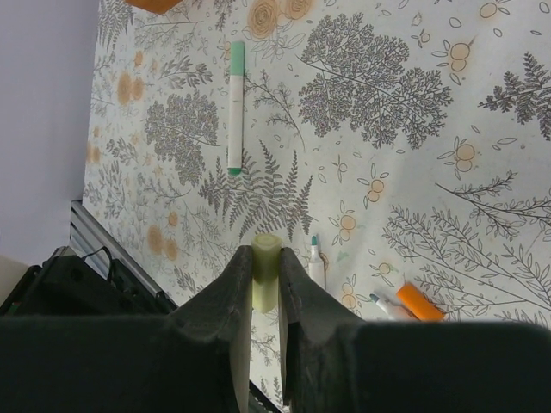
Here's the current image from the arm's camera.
Q1. Give me the direct distance from the spot at (540, 316) to the spot at (528, 63). Report lengths in mm.
A1. 136

Q2. Camera-to-spot at (244, 194) range (mm)?
A2. 360

Q3. In this picture, how far from the camera is the spot at (384, 29) (mm)?
A3. 255

Q4. How far is the spot at (98, 40) away from the spot at (244, 194) (mm)?
A4. 409

Q5. For this image, is the spot at (99, 159) less than 1000 mm away from the camera? Write 1 for yes and 0 for no.
A5. 1

Q6. So which is further, the spot at (98, 40) or the spot at (515, 175)?
A6. spot at (98, 40)

